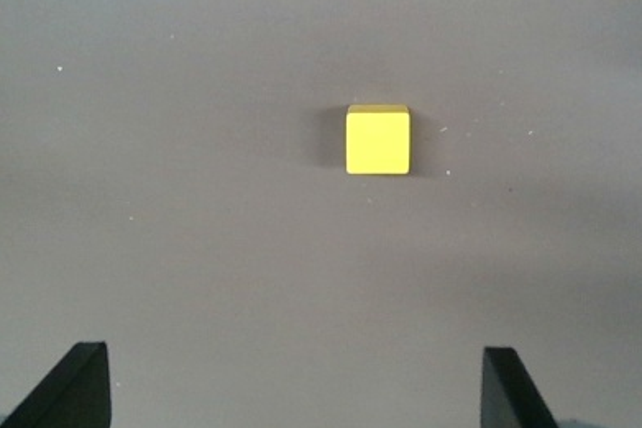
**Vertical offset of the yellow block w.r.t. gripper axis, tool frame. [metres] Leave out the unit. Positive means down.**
-0.022

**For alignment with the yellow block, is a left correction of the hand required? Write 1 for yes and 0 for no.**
0

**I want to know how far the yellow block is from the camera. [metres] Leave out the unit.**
0.506

